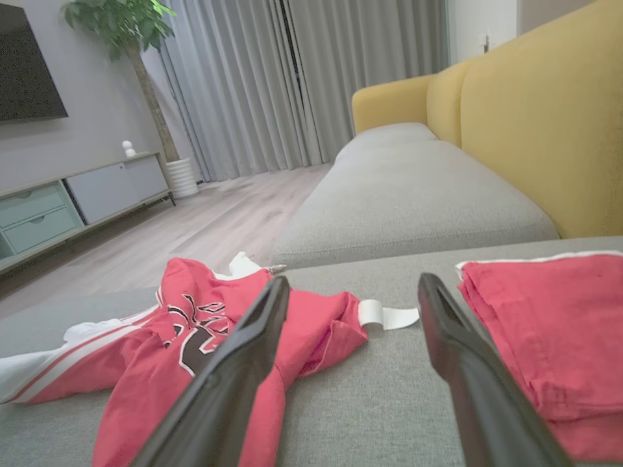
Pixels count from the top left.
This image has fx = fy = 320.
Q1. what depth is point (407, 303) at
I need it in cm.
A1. I'd say 31.0 cm.

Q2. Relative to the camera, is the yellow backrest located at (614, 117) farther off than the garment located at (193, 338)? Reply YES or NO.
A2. YES

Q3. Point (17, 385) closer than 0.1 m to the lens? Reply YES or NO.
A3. NO

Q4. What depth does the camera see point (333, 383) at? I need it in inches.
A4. The depth is 9.1 in.

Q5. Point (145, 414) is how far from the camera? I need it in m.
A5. Roughly 0.229 m.

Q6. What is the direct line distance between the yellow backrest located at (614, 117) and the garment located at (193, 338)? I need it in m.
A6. Just about 0.608 m.

